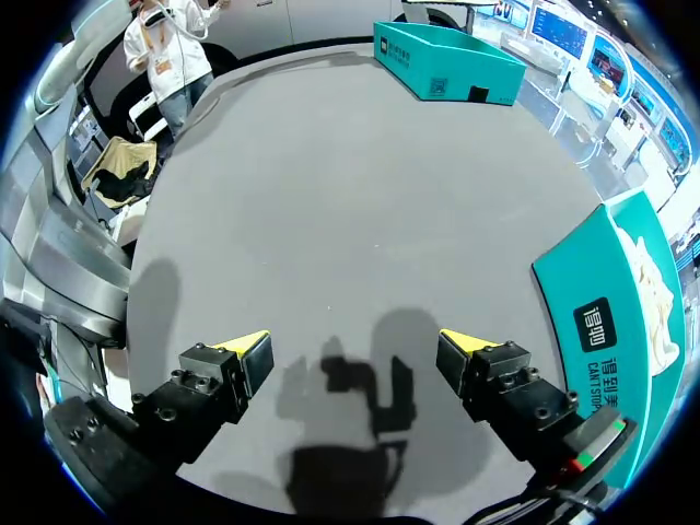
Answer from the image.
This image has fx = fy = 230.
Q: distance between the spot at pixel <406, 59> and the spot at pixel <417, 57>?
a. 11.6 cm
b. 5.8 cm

b

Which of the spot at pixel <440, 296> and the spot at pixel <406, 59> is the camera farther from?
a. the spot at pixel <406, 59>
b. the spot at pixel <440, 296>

a

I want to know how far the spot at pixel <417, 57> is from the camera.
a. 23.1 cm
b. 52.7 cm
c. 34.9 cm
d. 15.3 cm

c

